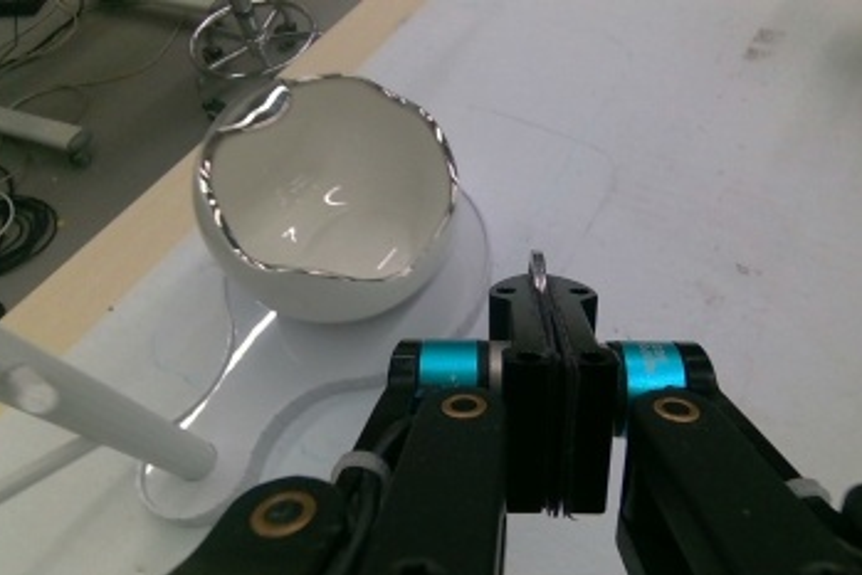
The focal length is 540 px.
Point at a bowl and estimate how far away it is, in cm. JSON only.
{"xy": [329, 210], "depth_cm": 33.5}
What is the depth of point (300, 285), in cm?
24.6
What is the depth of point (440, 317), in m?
0.316
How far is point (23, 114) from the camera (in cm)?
126.2
